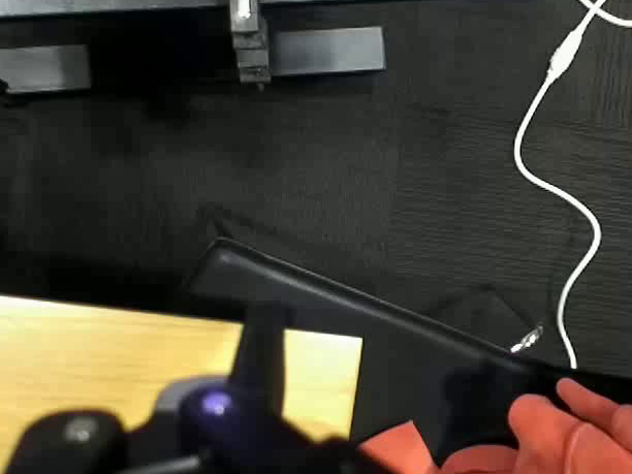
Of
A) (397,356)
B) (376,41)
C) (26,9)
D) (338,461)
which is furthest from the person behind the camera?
(376,41)

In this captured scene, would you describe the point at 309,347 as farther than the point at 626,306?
No

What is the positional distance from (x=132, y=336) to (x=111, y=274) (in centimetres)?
85.3

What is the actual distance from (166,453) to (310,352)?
0.444 metres

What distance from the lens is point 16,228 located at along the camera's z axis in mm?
1352

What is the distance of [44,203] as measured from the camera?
4.447ft

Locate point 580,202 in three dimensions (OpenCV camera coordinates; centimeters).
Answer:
(50.8, -6.5, 143.6)

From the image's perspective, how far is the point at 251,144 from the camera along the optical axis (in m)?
1.380

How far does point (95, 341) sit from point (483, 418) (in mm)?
490

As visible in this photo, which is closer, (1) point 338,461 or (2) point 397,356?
(1) point 338,461

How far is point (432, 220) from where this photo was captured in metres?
1.410

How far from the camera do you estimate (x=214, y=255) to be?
2.702ft

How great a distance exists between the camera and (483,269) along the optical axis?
1.424 m

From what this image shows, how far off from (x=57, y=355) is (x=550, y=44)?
46.02 inches

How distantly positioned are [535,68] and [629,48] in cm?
19.1

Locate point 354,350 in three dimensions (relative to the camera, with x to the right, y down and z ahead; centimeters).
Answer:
(2.9, 8.4, 55.8)

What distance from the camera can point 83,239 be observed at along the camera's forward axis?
136.0 cm

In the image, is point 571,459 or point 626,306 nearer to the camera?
point 571,459

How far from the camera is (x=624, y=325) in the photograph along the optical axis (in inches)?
57.26

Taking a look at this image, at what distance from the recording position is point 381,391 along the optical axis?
0.849m

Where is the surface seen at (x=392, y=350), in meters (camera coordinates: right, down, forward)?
(0.087, 0.128, 0.847)

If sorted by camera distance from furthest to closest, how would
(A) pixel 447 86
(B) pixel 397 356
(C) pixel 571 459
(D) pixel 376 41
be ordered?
(A) pixel 447 86 → (D) pixel 376 41 → (B) pixel 397 356 → (C) pixel 571 459

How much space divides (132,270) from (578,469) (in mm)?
951
